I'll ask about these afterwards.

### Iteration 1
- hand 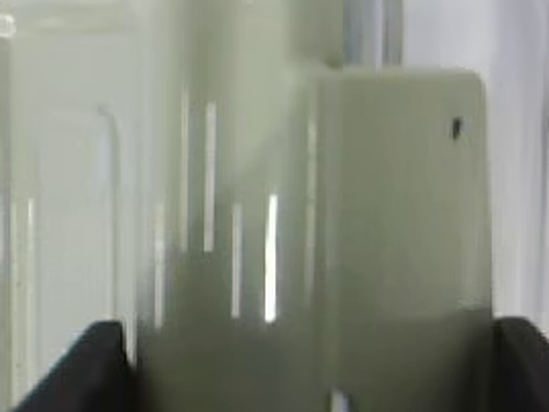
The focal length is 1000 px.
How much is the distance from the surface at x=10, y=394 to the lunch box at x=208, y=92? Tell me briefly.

Just about 8.2 centimetres.

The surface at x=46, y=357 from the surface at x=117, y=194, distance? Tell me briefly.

I get 3.8 centimetres.


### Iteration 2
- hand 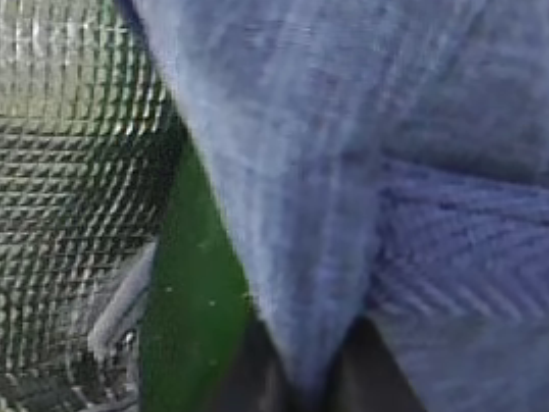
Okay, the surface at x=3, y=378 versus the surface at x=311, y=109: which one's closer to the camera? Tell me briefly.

The surface at x=311, y=109 is nearer.


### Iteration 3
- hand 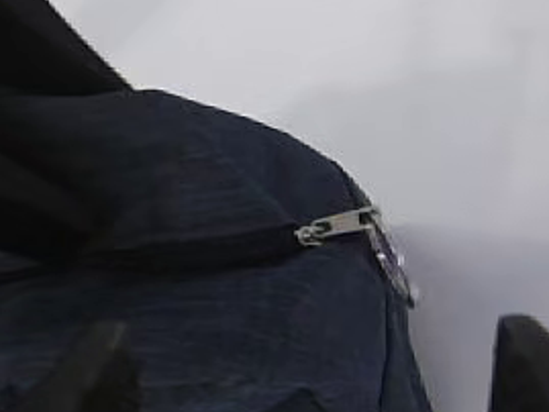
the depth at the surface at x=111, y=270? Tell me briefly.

Estimated at 23.1 centimetres.

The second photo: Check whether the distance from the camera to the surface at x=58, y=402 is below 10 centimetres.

Nope.

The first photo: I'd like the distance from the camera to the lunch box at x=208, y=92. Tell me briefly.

It's roughly 10.4 centimetres from the lens.

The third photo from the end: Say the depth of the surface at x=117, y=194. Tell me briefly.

About 12.3 centimetres from the camera.

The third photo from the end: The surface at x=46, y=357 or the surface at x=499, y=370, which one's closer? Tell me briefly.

The surface at x=499, y=370, it seems.

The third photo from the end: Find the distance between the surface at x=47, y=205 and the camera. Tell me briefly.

It's roughly 14.4 centimetres from the lens.

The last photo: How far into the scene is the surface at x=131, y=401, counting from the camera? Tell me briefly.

The camera is 11.5 centimetres from the surface at x=131, y=401.

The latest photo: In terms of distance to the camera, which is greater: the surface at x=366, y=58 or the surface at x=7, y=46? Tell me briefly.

Probably the surface at x=366, y=58.

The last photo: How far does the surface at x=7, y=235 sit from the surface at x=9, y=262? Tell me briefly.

roughly 0.7 centimetres

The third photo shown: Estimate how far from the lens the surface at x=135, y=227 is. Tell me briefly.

That's 23.0 centimetres.

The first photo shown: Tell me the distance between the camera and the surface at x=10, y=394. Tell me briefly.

16.4 centimetres, roughly.

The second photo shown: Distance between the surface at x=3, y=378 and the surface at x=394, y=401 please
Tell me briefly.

I get 17.8 centimetres.

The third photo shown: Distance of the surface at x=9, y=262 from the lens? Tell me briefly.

Somewhere near 22.3 centimetres.

